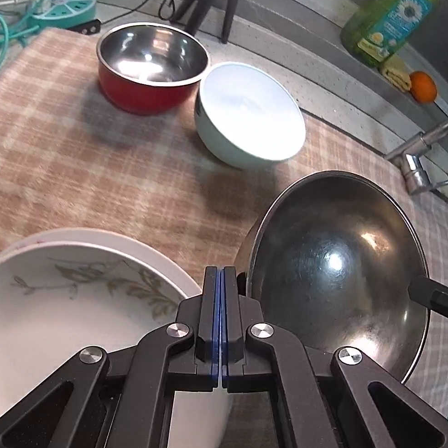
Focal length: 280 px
**Is the white bowl at (250,116) over 2 inches across? True or false?**
True.

**Imagine someone sliding the white bowl at (250,116) over to the red bowl at (149,68). Right or left, in the image?**
Left.

